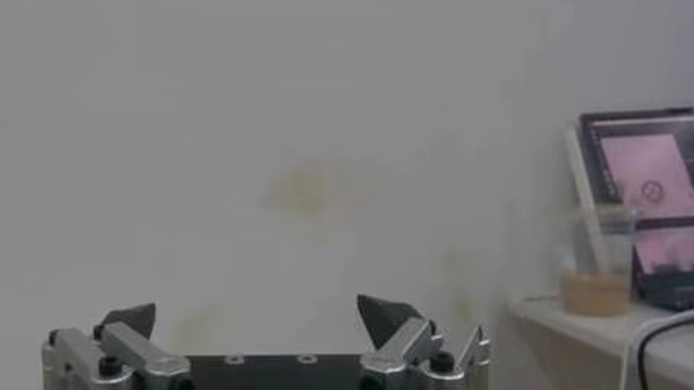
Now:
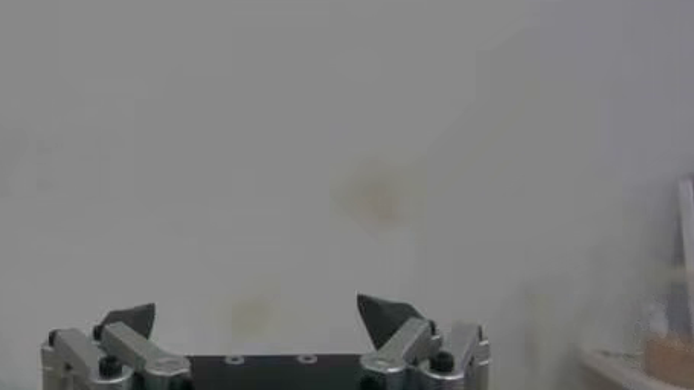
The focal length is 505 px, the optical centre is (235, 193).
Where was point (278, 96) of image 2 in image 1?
[187, 107]
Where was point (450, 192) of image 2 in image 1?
[367, 174]
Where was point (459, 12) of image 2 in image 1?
[346, 3]
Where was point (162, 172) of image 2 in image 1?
[83, 200]
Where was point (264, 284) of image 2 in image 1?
[205, 294]
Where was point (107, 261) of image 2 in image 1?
[40, 300]
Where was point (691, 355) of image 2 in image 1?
[598, 286]
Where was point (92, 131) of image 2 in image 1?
[3, 170]
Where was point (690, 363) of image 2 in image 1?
[598, 293]
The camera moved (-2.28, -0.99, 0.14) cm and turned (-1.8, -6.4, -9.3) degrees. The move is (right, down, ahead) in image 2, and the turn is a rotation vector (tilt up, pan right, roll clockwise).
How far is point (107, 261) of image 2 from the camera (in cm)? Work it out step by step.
Same point in image 1: (40, 300)
Lens distortion: small
Corrected for the turn = (40, 300) rotated by (1.8, 6.4, 9.3) degrees = (90, 253)
Parallax in x = 90 - 107 = -17 px
Pixels from centre = 90 - 235 = -145 px
Depth = (focal length * move right - pixels from centre * move ahead) / parallax = (505 * (-2.28) - (-145) * 0.14) / (-17) = (-1151.4 - (-20.3)) / (-17) = -1131.1 / (-17) = 66.5 cm
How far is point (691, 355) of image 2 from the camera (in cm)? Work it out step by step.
Same point in image 1: (598, 286)
Lens distortion: small
Corrected for the turn = (598, 286) rotated by (1.8, 6.4, 9.3) degrees = (667, 344)
Parallax in x = 667 - 691 = -24 px
Pixels from centre = 667 - 235 = 432 px
Depth = (focal length * move right - pixels from centre * move ahead) / parallax = (505 * (-2.28) - 432 * 0.14) / (-24) = (-1151.4 - 60.48) / (-24) = -1211.88 / (-24) = 50.5 cm
